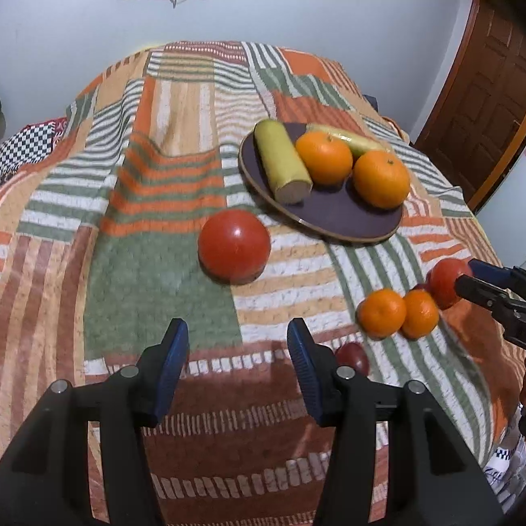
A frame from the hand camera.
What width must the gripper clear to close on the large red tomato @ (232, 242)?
4.8 cm
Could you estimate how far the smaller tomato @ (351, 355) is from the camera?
13.5 cm
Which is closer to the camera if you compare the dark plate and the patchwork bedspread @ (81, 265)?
The patchwork bedspread
